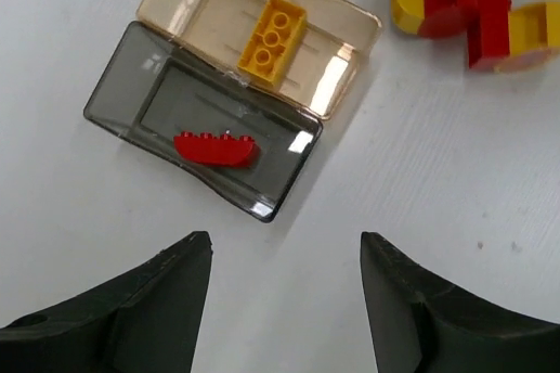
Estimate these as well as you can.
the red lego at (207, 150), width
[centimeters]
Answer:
2.3 cm
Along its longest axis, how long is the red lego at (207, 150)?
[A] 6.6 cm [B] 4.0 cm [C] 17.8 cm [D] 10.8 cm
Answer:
[A] 6.6 cm
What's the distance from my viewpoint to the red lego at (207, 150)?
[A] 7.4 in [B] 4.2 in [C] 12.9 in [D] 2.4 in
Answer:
[C] 12.9 in
